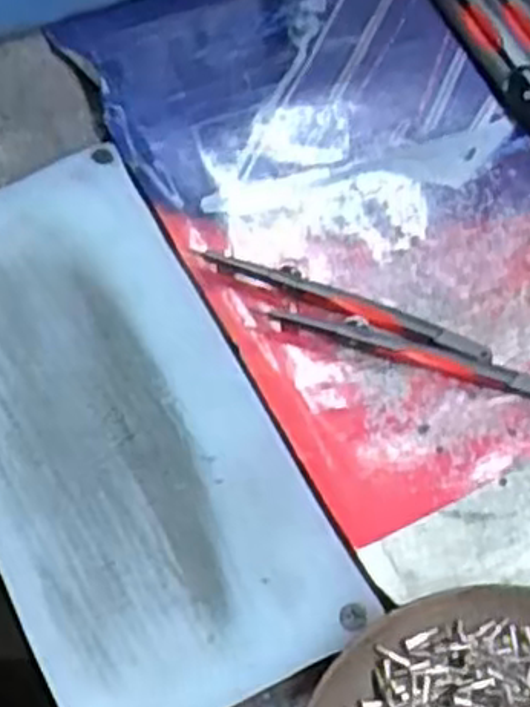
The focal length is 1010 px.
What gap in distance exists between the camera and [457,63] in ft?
1.344

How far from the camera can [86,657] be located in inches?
11.18

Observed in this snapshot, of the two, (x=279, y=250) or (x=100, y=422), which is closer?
(x=100, y=422)

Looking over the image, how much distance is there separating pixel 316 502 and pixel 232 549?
0.031 m

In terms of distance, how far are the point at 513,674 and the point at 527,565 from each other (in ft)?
0.127

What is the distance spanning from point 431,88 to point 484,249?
0.077 meters

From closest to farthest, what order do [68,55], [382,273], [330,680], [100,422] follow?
[330,680], [100,422], [382,273], [68,55]

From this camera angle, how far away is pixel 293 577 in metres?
0.299

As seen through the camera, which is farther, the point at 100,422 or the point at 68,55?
the point at 68,55

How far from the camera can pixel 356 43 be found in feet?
1.359

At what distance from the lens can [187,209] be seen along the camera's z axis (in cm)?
36.9

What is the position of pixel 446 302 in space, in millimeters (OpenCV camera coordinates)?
(64, -18, 353)

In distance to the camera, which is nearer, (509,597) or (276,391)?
(509,597)

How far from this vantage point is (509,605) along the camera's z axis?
288 mm

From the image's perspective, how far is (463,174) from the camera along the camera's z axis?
15.07 inches

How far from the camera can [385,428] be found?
33.0 cm

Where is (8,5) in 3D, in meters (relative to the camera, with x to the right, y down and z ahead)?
(-0.095, -0.129, 0.391)

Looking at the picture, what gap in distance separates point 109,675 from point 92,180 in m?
0.178

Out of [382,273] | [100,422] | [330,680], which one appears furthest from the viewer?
[382,273]

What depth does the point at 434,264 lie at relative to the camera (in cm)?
36.2

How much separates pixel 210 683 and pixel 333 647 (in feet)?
0.121

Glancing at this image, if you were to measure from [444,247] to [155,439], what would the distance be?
0.421ft

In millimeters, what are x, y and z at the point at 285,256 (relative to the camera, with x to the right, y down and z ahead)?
(8, -34, 360)
